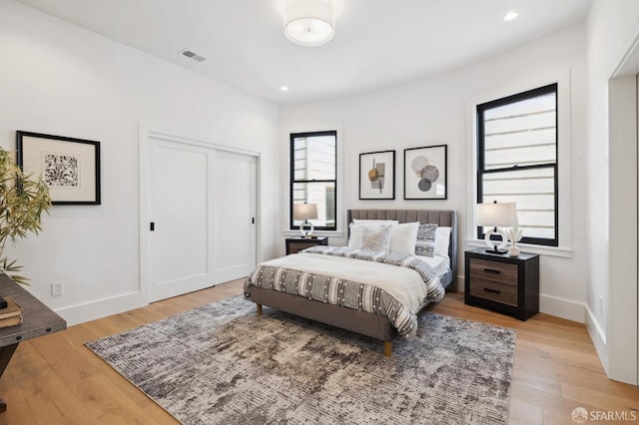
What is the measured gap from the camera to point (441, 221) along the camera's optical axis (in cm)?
411

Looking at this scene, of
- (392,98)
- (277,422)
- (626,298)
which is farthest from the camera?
(392,98)

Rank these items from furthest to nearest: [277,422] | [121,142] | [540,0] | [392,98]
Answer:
1. [392,98]
2. [121,142]
3. [540,0]
4. [277,422]

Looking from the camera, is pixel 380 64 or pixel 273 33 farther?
pixel 380 64

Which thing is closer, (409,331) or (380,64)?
(409,331)

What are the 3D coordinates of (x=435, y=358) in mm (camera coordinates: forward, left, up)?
(2359, -894, -1124)

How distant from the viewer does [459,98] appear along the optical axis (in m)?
4.08

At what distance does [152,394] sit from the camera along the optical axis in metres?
1.93

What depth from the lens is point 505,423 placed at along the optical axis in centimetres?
167

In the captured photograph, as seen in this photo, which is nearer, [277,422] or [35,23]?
[277,422]

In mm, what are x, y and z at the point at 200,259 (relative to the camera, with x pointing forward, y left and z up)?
(4348, 1690, -672)

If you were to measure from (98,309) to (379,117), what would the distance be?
4409mm

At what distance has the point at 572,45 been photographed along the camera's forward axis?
122 inches

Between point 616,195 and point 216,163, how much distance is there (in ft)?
14.3

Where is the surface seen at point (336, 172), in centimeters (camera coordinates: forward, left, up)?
(515, -29, 68)

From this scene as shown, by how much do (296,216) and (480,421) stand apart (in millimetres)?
3646

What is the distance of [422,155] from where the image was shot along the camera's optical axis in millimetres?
4398

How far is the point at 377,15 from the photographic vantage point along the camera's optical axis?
2889 millimetres

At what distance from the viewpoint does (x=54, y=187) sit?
293 centimetres

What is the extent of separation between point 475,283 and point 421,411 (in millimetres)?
2135

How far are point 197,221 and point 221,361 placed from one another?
7.93ft

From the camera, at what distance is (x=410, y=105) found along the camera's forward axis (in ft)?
14.8

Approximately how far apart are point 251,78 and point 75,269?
3150mm
